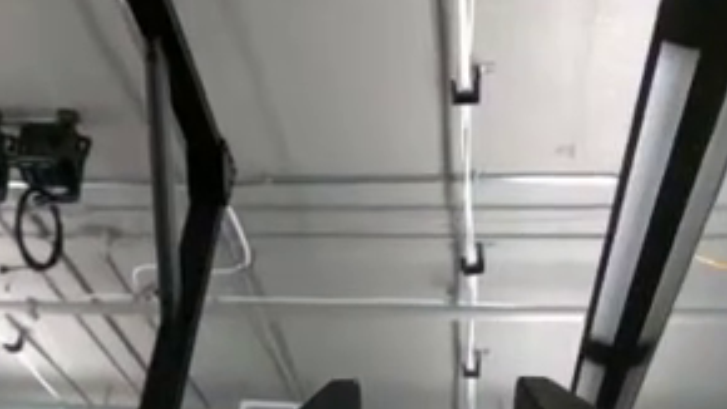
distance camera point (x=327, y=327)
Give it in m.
around 3.42 m
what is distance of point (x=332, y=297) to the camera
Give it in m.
around 3.23 m
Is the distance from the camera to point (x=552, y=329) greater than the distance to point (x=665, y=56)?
yes
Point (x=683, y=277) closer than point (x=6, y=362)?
yes
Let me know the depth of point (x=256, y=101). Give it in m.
around 2.44 m
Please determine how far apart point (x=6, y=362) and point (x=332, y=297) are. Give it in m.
around 1.70 m
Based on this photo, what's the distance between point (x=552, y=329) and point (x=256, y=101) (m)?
around 1.55 m
